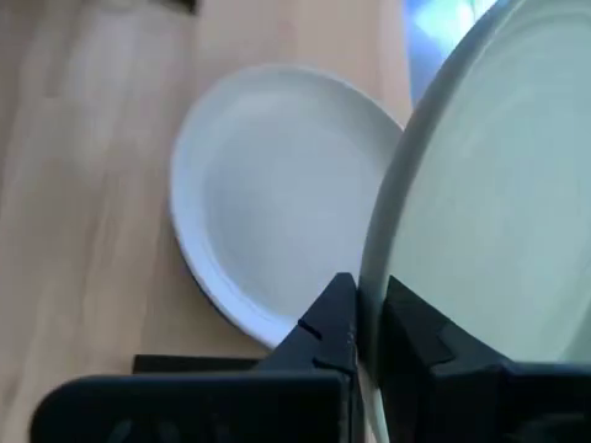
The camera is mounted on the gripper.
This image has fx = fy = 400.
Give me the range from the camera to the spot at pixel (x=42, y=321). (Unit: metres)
0.333 m

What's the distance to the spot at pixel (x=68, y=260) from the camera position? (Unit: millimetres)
354 mm

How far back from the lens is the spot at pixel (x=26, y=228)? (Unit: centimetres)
35.0 cm

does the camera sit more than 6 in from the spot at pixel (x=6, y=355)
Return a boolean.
true

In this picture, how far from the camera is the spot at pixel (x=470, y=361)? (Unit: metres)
0.059 m

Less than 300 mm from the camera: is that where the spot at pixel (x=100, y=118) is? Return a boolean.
false

